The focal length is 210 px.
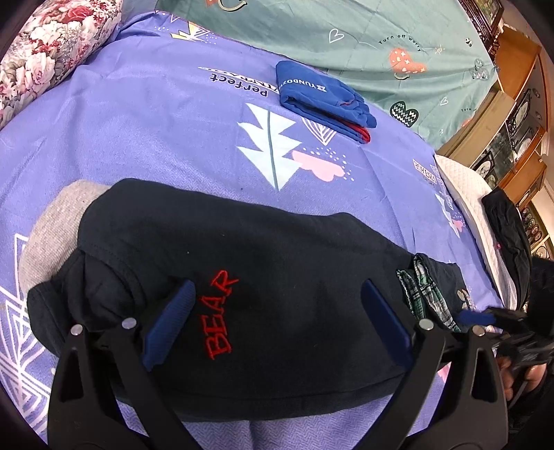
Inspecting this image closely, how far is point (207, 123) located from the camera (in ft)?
0.777

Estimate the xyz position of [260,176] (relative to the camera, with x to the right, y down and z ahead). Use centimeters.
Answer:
(-1.8, -4.7, 22.6)

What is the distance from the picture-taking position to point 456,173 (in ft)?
1.980

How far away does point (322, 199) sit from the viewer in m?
0.251

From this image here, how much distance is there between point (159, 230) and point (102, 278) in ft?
0.143

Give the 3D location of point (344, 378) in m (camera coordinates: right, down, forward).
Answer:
(0.048, 0.111, 0.114)

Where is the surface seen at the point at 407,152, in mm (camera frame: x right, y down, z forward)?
(393, -205, 535)

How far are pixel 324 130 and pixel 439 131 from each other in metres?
0.773

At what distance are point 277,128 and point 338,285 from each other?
0.786 ft

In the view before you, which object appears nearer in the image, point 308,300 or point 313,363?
point 313,363

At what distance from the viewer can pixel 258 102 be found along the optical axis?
0.990 feet

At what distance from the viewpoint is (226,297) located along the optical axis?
0.115 metres

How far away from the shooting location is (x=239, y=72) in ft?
1.089

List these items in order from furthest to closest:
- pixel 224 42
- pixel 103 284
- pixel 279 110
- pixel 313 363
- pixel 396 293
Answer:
pixel 224 42 > pixel 279 110 > pixel 396 293 > pixel 313 363 > pixel 103 284

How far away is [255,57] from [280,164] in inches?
13.95

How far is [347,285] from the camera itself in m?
0.163

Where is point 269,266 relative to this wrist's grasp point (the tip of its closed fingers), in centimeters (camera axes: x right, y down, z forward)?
(-0.5, -0.5, 0.7)

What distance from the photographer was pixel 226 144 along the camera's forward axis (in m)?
0.231

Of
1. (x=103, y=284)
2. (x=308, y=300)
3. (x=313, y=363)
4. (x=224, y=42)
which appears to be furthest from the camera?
(x=224, y=42)

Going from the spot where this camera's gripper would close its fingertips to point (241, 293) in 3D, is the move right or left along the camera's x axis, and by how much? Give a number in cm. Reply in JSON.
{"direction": "left", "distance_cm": 2.1}

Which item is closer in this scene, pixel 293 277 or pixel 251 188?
pixel 293 277

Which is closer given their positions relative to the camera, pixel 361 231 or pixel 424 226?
pixel 361 231

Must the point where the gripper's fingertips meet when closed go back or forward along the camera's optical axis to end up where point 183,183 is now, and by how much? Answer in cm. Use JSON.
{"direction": "forward", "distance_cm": 4.7}

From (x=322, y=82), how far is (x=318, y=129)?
117 millimetres

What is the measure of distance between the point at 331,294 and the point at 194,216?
0.111 metres

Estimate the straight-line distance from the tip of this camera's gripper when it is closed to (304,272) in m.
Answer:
0.027

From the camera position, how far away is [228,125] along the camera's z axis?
25.1 centimetres
